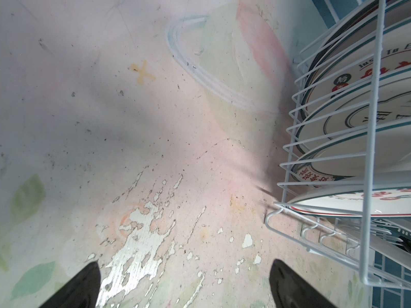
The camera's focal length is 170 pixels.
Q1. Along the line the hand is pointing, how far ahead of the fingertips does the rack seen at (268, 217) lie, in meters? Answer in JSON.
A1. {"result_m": 0.140}

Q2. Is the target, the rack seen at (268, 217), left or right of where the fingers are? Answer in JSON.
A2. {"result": "right"}

